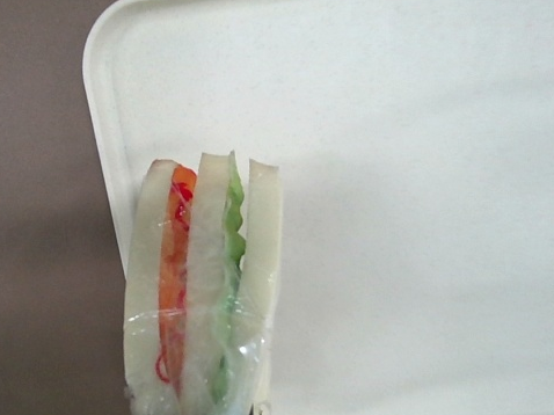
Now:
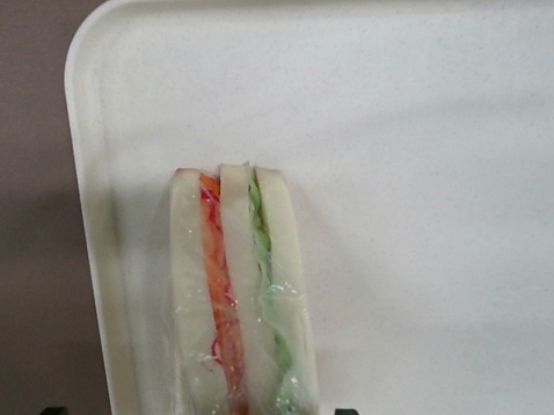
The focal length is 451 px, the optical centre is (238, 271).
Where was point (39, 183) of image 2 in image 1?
[67, 170]
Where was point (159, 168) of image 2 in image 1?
[170, 146]
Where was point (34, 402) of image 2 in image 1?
[76, 370]
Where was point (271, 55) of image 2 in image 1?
[259, 36]
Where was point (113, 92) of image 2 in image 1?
[124, 83]
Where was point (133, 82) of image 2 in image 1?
[141, 73]
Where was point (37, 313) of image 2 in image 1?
[73, 287]
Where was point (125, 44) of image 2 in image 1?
[131, 40]
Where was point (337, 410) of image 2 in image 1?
on the gripper
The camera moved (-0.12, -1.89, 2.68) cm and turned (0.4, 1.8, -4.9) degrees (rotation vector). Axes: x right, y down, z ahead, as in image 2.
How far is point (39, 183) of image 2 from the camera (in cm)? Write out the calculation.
Same point in image 1: (67, 170)
Lens distortion: small
Corrected for the turn = (67, 170) rotated by (-0.4, -1.8, 4.9) degrees = (60, 157)
Shift in y = 157 - 183 = -26 px
Pixels from centre = 157 - 271 = -114 px
Depth = (focal length * move down - pixels from centre * move ahead) / shift = (451 * (-1.89) - (-114) * 2.68) / (-26) = (-852.39 - (-305.52)) / (-26) = -546.87 / (-26) = 21.0 cm
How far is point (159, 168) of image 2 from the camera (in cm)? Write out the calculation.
Same point in image 1: (170, 146)
Lens distortion: small
Corrected for the turn = (170, 146) rotated by (-0.4, -1.8, 4.9) degrees = (166, 143)
Shift in y = 143 - 168 = -25 px
Pixels from centre = 143 - 271 = -128 px
Depth = (focal length * move down - pixels from centre * move ahead) / shift = (451 * (-1.89) - (-128) * 2.68) / (-25) = (-852.39 - (-343.04)) / (-25) = -509.35 / (-25) = 20.4 cm
